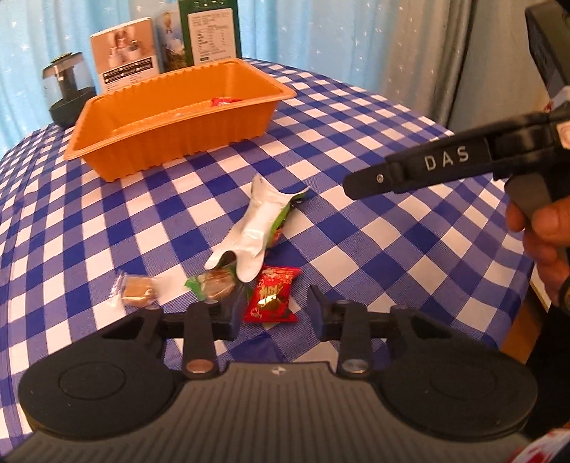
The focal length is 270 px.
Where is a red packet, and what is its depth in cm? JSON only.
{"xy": [271, 297], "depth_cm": 15.8}
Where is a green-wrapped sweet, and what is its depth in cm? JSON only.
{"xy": [214, 285], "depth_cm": 16.8}
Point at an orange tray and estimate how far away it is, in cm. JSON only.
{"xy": [168, 142], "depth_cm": 26.8}
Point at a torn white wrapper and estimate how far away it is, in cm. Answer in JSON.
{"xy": [257, 231], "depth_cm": 18.9}
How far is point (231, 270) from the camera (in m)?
0.175
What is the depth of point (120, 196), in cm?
25.4
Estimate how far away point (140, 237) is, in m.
0.215
